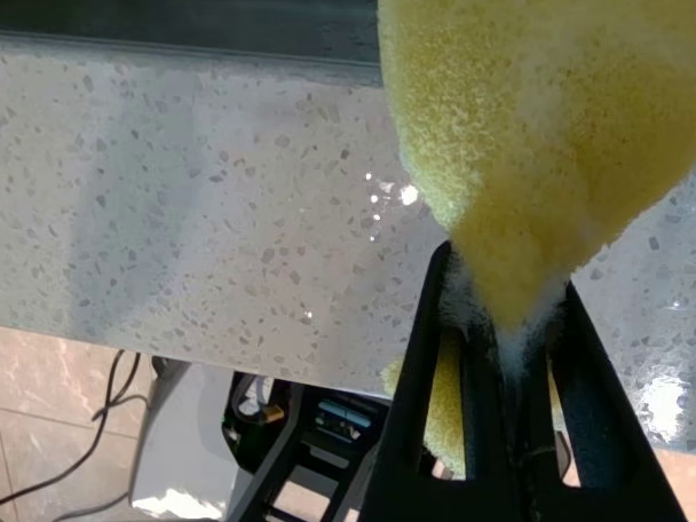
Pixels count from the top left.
Can you measure the point at column 331, row 496 to the point at column 221, row 507? Give it in cm. Reply in plain English.
Answer:
The actual distance between the point at column 331, row 496 and the point at column 221, row 507 is close to 26.8 cm.
what is distance of the point at column 110, row 413 to the camera
Give it in cm. Reply in plain English.
Answer:
Relative to the camera, the point at column 110, row 413 sits at a depth of 146.8 cm.
70 cm: is the point at column 89, row 437 farther than that from the camera?
Answer:
yes
the depth at the point at column 224, row 460? Give it in cm. Reply in plain English.
Answer:
The depth of the point at column 224, row 460 is 108.7 cm.
